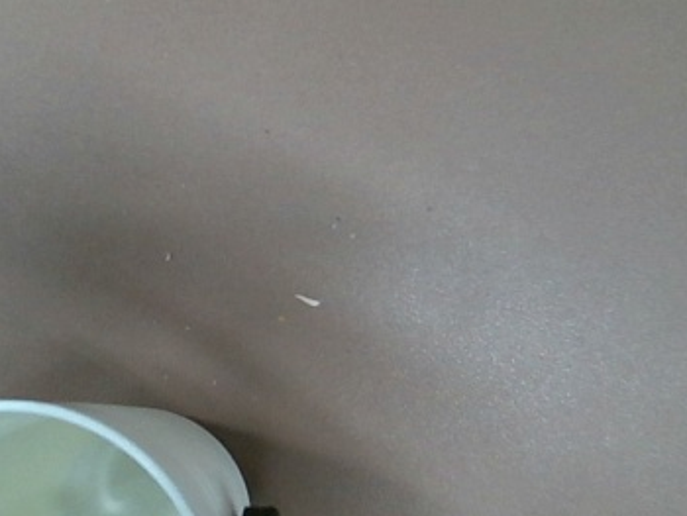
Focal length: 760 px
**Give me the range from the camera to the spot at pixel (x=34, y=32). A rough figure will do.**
0.20m

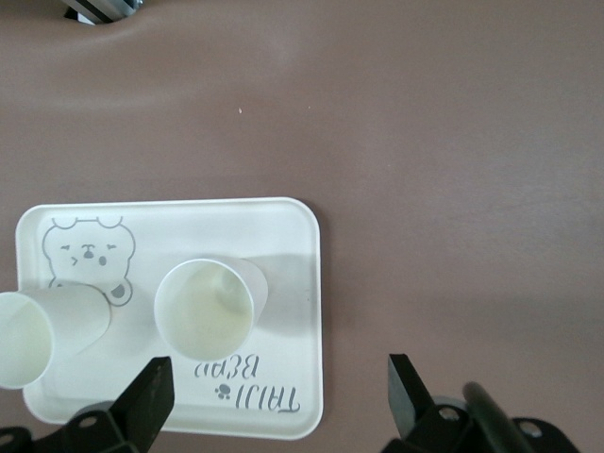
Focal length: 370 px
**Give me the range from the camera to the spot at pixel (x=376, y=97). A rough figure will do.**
0.32m

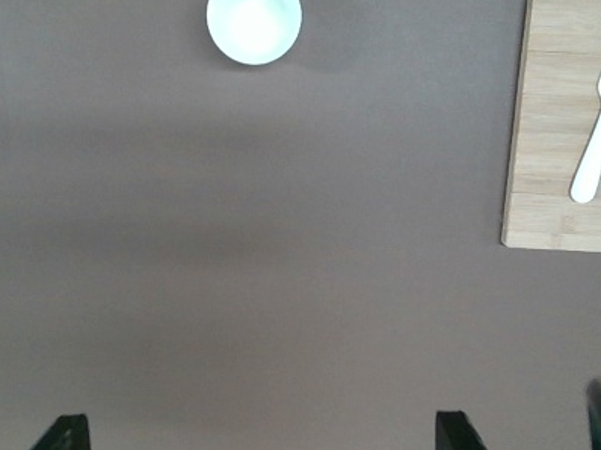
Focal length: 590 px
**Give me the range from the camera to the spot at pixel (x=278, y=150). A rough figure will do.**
0.57m

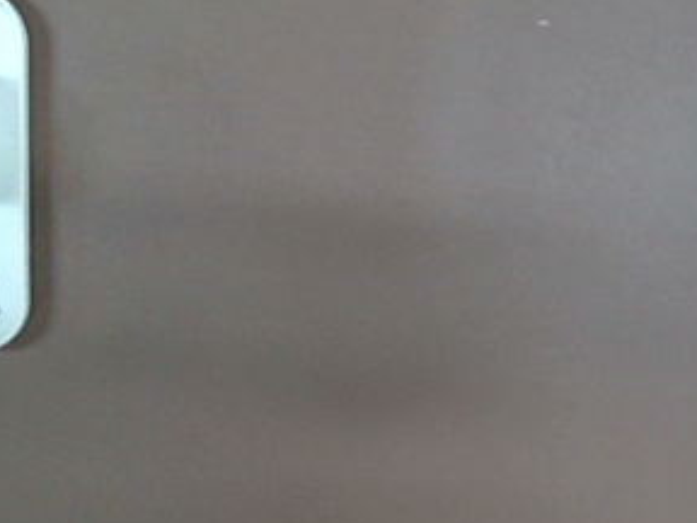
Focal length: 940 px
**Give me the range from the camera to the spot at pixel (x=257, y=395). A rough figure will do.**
0.60m

